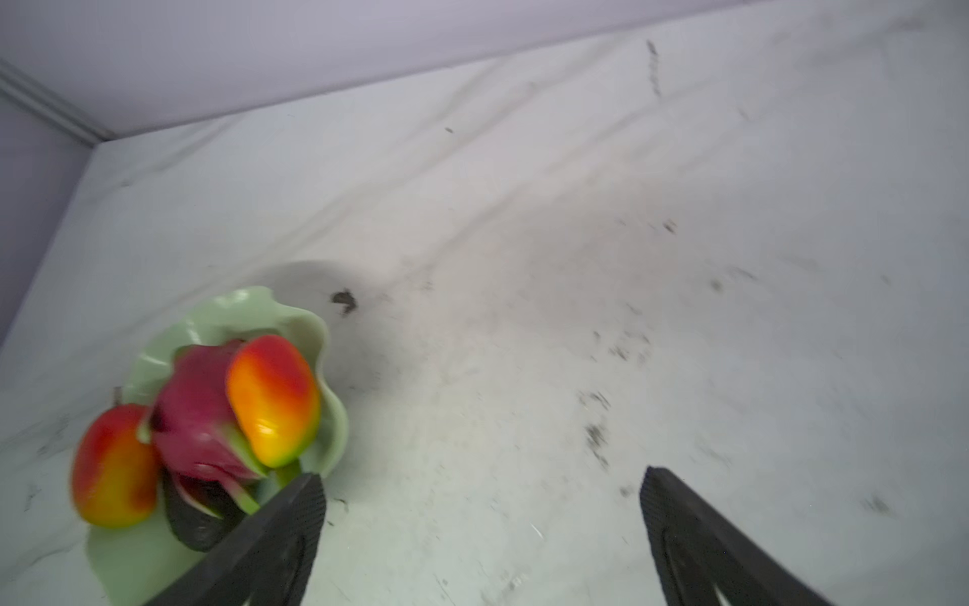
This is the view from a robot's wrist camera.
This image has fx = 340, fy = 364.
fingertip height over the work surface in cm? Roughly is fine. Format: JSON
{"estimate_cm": 17}
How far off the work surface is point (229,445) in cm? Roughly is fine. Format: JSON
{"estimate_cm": 8}
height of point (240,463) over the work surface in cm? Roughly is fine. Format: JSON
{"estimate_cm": 7}
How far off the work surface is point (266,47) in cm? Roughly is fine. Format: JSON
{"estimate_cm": 5}
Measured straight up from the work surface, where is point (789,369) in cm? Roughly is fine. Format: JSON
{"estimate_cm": 0}
